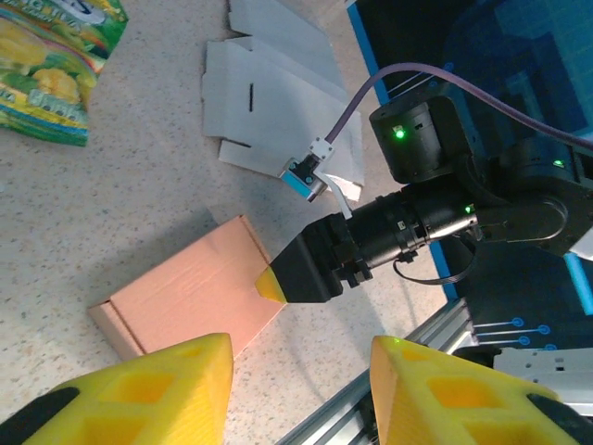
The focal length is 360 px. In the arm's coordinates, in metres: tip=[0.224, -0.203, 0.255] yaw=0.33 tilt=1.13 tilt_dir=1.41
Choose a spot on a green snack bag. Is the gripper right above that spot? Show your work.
Green snack bag: pixel (46, 74)
Where the gripper would land: (58, 375)
Offset right in the picture ≈ -0.072 m
Offset up in the picture ≈ 0.203 m
Picture right, in the arm's axes = (cos(yaw), sin(yaw)) = (cos(0.33), sin(0.33)) = (0.946, 0.324)
Picture up, in the arm's axes = (-sin(yaw), cos(yaw)) = (-0.324, 0.946)
Move = offset right · picture right + offset up · picture up = -0.072 · (0.946, 0.324) + 0.203 · (-0.324, 0.946) = (-0.134, 0.169) m
Target = tip + move = (0.224, -0.203) + (-0.134, 0.169) = (0.090, -0.034) m
Length of the move = √((-0.134)² + 0.169²) = 0.216 m
Lined up (within 0.02 m)? 0.216 ≥ 0.02, so no
